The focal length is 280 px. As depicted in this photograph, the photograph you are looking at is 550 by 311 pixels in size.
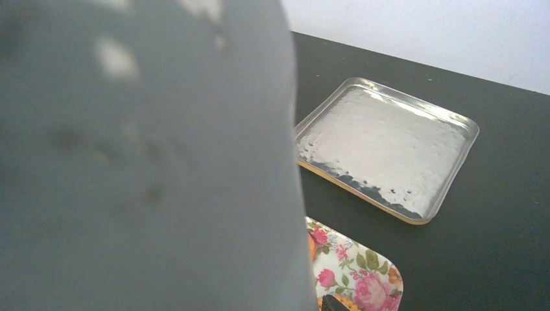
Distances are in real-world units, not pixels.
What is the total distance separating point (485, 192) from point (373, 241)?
0.449 ft

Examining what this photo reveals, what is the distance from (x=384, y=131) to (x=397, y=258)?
6.49 inches

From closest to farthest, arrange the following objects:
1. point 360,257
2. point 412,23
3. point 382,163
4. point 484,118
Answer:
1. point 360,257
2. point 382,163
3. point 484,118
4. point 412,23

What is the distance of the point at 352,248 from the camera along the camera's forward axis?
9.91 inches

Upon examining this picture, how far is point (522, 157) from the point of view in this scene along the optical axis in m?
0.317

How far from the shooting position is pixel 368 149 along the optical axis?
33.8cm

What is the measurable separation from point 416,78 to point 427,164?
187 millimetres

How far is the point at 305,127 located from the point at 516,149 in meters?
0.249

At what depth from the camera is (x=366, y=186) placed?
0.991 ft

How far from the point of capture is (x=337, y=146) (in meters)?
0.346

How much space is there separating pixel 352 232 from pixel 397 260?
4.6 cm

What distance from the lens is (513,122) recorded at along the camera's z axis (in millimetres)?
356

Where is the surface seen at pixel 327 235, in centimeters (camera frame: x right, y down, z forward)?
(5.2, 7.4, 26.2)

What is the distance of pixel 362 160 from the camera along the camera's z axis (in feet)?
1.071

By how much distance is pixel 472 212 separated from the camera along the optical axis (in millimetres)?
276

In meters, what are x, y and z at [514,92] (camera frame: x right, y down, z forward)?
(0.347, -0.092, 0.398)

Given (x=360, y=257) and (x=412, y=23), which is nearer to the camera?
(x=360, y=257)

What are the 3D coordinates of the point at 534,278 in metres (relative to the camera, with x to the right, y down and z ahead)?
(0.219, 0.102, 0.232)

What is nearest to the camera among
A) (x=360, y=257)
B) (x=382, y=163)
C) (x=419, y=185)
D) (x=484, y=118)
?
(x=360, y=257)

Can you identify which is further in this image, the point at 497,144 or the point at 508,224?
the point at 497,144

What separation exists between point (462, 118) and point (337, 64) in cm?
21.2

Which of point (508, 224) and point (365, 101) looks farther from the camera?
point (365, 101)

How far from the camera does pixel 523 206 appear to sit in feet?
0.907
